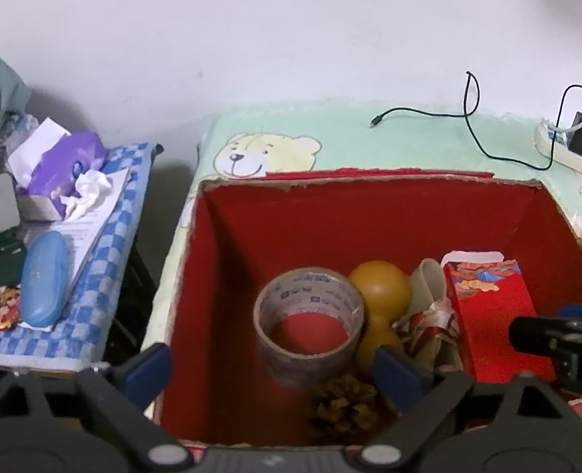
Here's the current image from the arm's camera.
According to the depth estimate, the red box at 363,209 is 11.3 inches from the camera.
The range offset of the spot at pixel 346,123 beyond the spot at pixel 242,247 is 10.4 inches.
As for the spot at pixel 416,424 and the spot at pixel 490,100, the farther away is the spot at pixel 490,100.
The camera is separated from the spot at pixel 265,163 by 19.9 inches.
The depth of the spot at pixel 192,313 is 8.6 inches.
